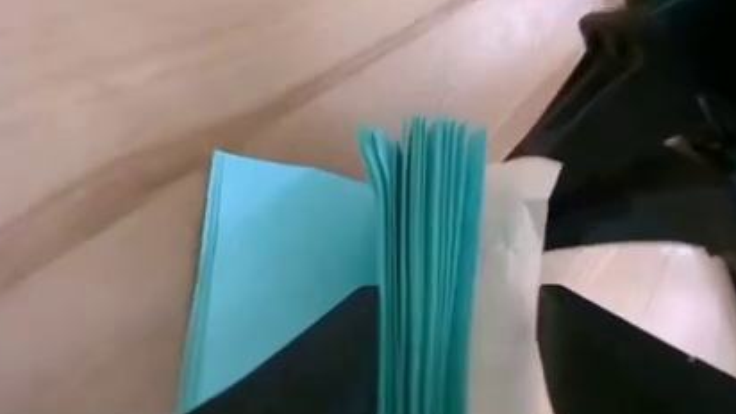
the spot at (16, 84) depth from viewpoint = 0.105 m.
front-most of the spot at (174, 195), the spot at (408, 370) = The spot at (408, 370).
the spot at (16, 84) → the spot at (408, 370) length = 0.086 m.
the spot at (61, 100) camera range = 0.110 m.
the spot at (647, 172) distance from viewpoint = 0.141 m.
